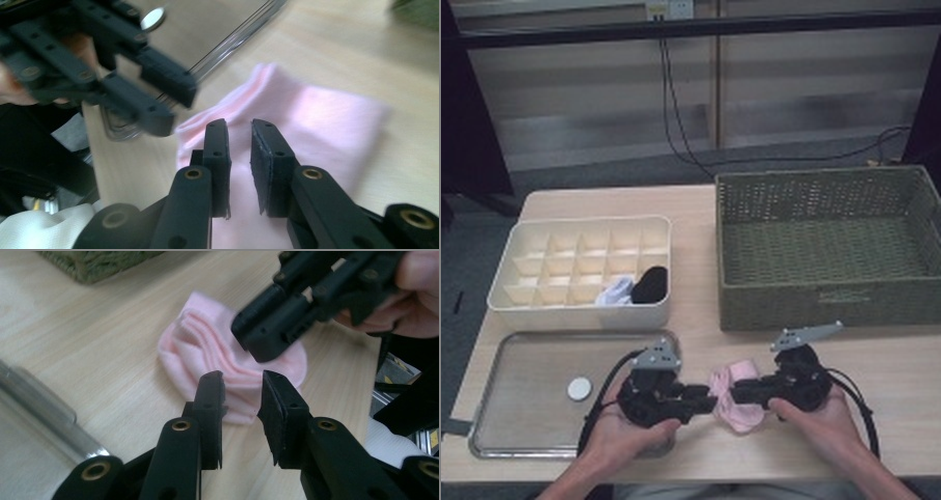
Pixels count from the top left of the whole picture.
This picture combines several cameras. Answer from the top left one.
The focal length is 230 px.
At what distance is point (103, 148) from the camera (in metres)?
0.204

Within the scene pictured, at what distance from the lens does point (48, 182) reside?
398 millimetres

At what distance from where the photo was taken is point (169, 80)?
12.6 cm

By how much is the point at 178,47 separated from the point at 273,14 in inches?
3.84

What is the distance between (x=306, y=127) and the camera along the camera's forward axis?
0.320 feet

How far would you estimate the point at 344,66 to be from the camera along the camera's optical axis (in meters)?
0.135

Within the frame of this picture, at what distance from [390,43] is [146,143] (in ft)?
0.583

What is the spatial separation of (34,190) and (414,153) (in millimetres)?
1551

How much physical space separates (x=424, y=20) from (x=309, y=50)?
5.9 centimetres

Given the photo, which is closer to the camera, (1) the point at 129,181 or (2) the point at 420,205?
(2) the point at 420,205

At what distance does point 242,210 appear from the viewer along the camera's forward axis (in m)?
0.104

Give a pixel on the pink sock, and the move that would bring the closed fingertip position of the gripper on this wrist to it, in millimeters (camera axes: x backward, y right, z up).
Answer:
(320, 124), offset (17, 34, 6)

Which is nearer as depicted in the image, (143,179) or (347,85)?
(347,85)

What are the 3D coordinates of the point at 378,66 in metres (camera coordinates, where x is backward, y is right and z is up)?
(-0.126, 0.090, 0.032)

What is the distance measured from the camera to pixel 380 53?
0.129 meters

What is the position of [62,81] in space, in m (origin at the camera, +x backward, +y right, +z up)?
(-0.106, -0.075, 0.020)

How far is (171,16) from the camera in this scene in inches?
10.60
